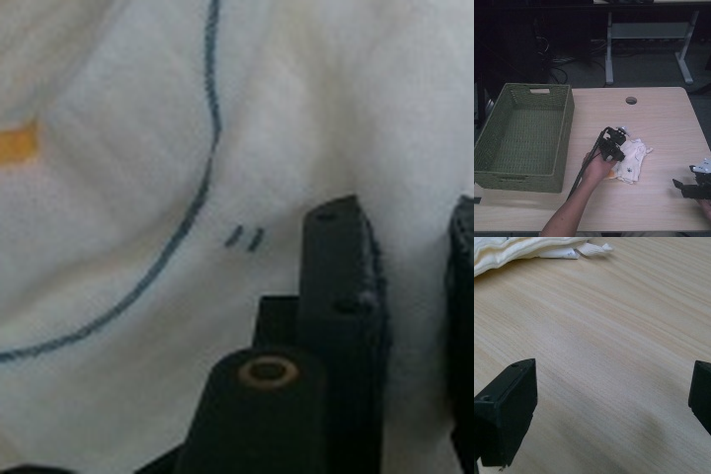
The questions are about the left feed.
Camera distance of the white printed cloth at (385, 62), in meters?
0.100 m
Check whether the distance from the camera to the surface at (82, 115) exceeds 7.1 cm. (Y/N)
Y
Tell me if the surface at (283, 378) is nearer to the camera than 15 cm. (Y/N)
Y
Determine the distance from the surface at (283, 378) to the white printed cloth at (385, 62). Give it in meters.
0.050 m
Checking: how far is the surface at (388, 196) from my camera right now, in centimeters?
9.5 cm
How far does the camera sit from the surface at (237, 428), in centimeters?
6.4 cm
